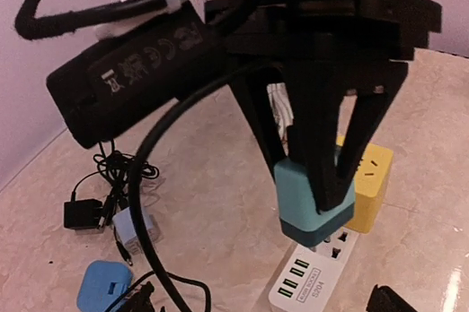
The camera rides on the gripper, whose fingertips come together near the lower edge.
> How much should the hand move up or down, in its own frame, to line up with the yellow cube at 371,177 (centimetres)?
down by 4.4 cm
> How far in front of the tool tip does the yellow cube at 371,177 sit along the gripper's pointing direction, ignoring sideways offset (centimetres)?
approximately 15.5 cm
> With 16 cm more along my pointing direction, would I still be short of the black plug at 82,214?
yes
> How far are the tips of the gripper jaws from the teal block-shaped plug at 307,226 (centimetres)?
approximately 6.4 cm
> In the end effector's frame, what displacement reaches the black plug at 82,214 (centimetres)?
left by 22.0 cm, down by 13.9 cm, forward by 21.8 cm
